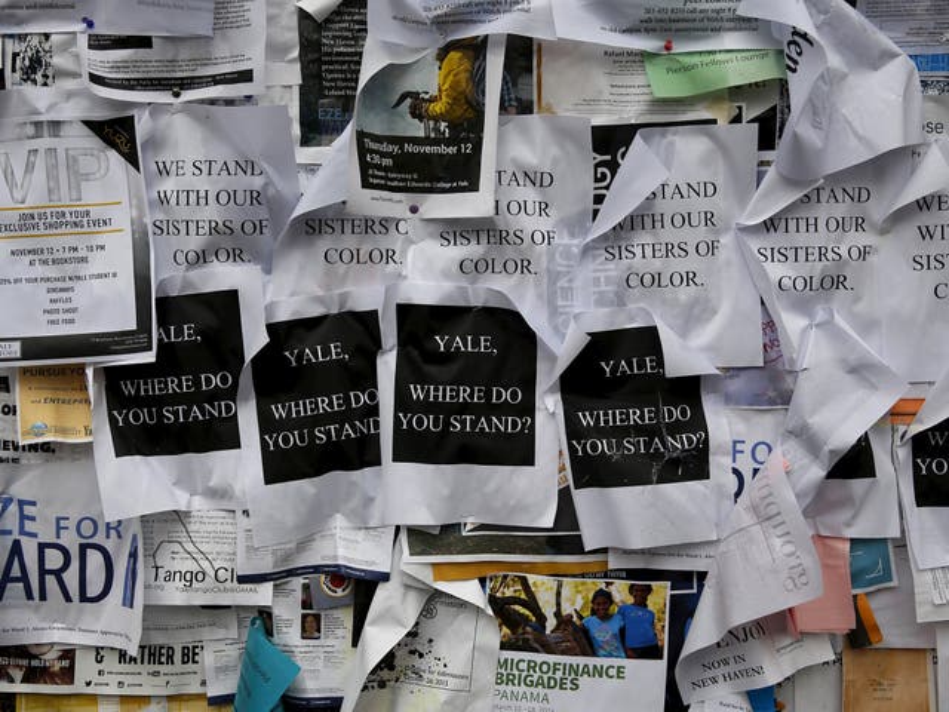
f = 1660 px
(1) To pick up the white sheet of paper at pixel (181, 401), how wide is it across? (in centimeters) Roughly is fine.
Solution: roughly 20 cm
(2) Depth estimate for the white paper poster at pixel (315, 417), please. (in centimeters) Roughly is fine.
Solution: Somewhere near 190 cm.
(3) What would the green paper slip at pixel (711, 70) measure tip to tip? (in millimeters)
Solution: close to 152 mm
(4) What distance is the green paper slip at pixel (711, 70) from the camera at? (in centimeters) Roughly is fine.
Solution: I'd estimate 186 cm.
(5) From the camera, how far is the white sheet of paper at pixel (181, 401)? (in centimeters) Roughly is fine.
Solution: The camera is 190 cm from the white sheet of paper at pixel (181, 401).
